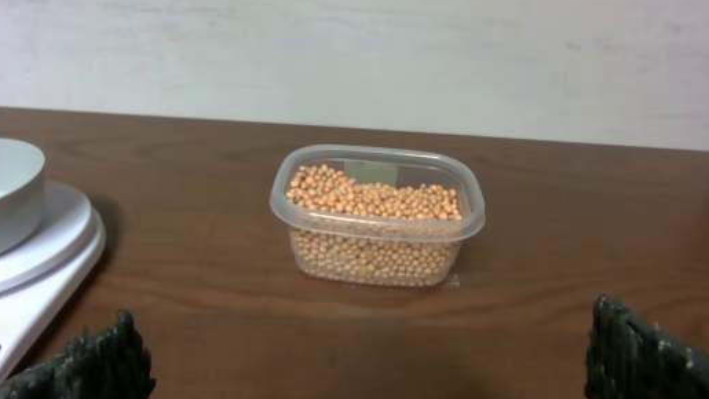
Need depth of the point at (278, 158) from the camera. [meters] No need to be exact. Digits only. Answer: 0.53
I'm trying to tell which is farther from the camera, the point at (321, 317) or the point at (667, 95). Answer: point at (667, 95)
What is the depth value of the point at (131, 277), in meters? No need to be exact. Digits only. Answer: 0.35
